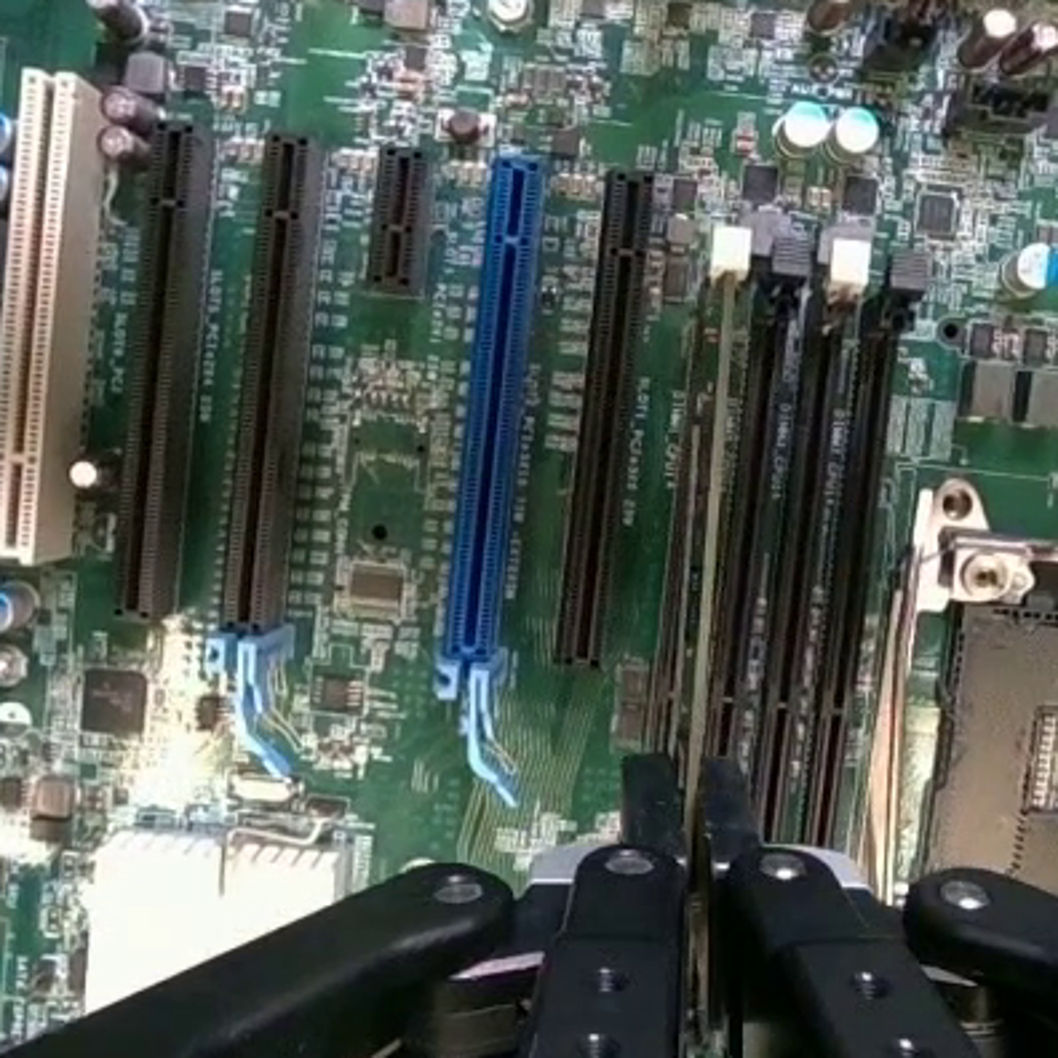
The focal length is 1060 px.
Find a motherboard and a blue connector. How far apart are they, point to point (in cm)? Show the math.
Motherboard: pixel (500, 370), depth ≈ 18.6 cm
Blue connector: pixel (471, 658), depth ≈ 18.8 cm
Difference across the image ≈ 5.1 cm
Depth difference = 18.8 - 18.6 = 0.2 cm
Total distance = √(difference across the image² + depth difference²) = √(5.1² + 0.2²) = 5.1 cm
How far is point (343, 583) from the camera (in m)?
0.196
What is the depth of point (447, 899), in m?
0.100
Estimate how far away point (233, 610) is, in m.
0.185
